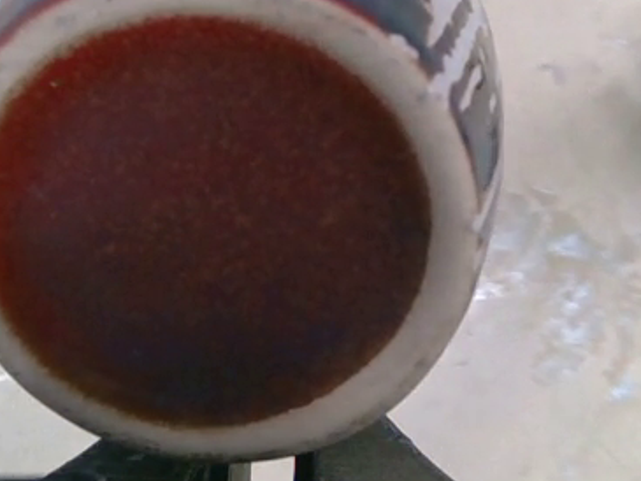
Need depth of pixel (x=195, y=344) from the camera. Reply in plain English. That's 66 millimetres.
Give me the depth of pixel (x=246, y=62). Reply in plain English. 56 millimetres from the camera.
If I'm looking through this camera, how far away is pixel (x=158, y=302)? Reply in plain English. 64 millimetres or so.
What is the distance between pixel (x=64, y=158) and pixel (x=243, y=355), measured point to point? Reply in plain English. It's about 22 millimetres.
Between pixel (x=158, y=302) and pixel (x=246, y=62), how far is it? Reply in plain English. 22 millimetres
